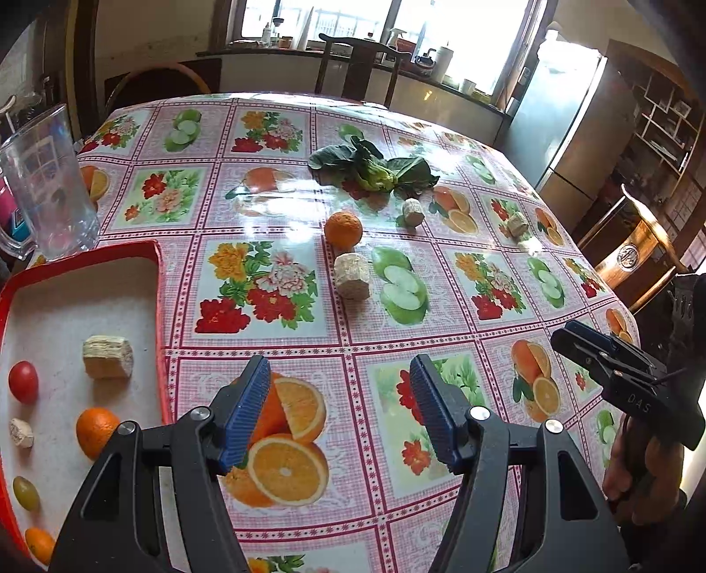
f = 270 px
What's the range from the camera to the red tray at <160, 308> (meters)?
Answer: 0.145m
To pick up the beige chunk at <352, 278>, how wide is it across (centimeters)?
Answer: 2.7cm
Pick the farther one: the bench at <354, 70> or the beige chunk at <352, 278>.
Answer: the bench
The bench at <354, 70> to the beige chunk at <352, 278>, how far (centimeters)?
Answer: 134.1cm
